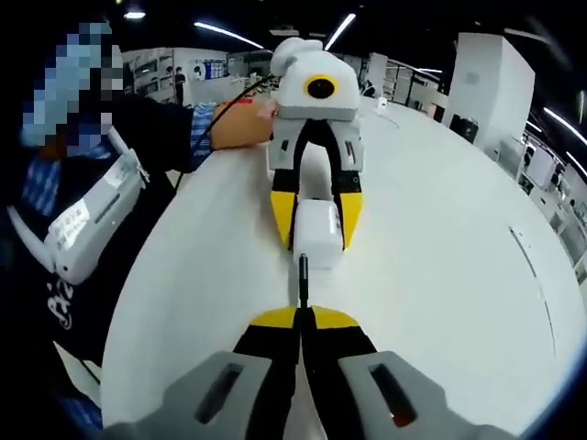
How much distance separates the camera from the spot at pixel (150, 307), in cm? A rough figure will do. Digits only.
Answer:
11
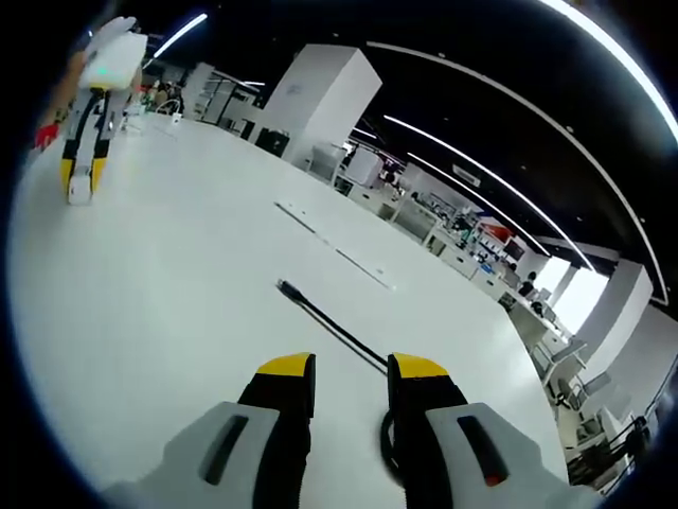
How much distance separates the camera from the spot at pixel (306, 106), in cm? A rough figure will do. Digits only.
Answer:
252
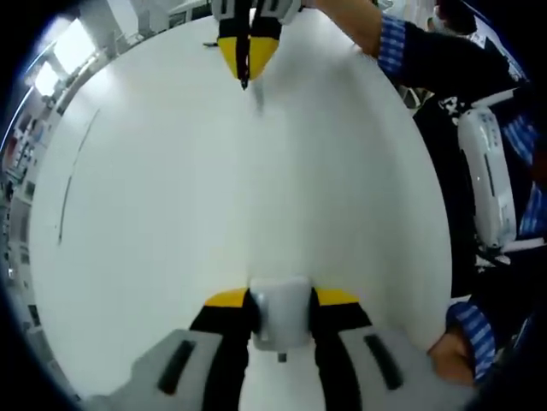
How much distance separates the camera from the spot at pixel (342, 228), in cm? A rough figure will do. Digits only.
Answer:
13
